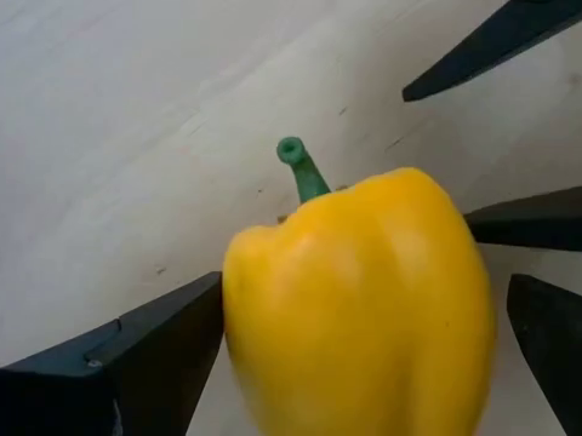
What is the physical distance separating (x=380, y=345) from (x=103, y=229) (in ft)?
0.350

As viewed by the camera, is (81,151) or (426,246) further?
(81,151)

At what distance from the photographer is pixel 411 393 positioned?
0.280 ft

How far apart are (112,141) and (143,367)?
0.097m

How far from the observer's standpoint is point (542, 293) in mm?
84

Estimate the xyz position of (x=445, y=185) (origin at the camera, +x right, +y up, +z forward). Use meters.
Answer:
(0.067, 0.014, 0.166)

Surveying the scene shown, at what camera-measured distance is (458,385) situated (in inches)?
3.32

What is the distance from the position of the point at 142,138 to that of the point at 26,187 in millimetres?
41

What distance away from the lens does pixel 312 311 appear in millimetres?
83

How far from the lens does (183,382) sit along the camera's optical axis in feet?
0.287

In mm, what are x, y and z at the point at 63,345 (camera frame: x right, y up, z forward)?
(-38, -22, 68)

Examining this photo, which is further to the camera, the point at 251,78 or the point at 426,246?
the point at 251,78

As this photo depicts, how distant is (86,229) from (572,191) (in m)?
0.161

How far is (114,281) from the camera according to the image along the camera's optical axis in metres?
0.143

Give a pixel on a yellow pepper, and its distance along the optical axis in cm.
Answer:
(352, 302), 8.3 cm

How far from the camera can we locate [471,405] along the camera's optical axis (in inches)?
3.38

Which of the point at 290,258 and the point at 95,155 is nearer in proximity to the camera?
the point at 290,258

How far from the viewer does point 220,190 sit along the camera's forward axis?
0.150 meters
